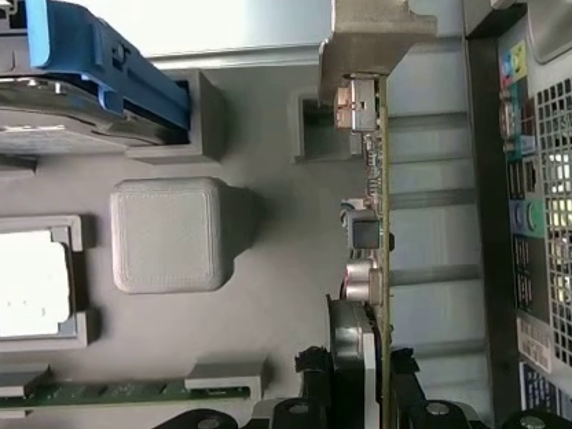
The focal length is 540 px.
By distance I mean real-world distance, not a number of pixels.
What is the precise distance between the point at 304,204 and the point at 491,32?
124 millimetres

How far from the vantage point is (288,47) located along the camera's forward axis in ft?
0.92

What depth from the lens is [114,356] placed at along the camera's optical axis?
28.7 centimetres

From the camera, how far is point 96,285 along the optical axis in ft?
0.94

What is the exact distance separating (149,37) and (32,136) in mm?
113

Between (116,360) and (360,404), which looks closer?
(360,404)

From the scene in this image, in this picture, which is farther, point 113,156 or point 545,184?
point 113,156

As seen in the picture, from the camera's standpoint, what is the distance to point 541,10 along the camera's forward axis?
21.4cm

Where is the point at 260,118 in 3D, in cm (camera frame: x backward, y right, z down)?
(-27.9, -1.3, -4.9)

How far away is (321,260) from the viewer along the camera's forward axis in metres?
0.28

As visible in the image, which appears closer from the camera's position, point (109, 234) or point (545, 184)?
point (545, 184)

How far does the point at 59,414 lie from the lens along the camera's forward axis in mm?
290

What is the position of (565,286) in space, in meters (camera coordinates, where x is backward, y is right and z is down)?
(-0.207, 0.112, 0.029)

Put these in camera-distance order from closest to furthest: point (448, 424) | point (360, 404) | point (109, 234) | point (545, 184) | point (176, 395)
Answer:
point (448, 424) < point (360, 404) < point (545, 184) < point (176, 395) < point (109, 234)

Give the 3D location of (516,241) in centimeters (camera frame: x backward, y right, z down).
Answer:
(-25.4, 11.2, 1.3)

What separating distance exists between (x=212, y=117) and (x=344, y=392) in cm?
16.1

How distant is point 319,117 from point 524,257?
0.384 ft

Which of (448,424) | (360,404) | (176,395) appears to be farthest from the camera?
(176,395)

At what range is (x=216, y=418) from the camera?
104 millimetres

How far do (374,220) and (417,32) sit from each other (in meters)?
0.06

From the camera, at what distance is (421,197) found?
0.28m

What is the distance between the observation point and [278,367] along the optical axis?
282 mm

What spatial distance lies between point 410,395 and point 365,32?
84 millimetres
